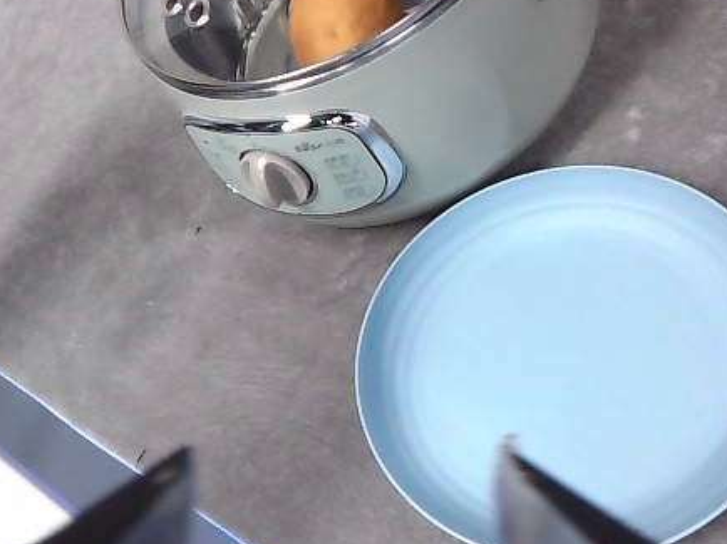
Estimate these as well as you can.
Between pixel (29, 327) and pixel (434, 81), the object deeper in the scene is pixel (29, 327).
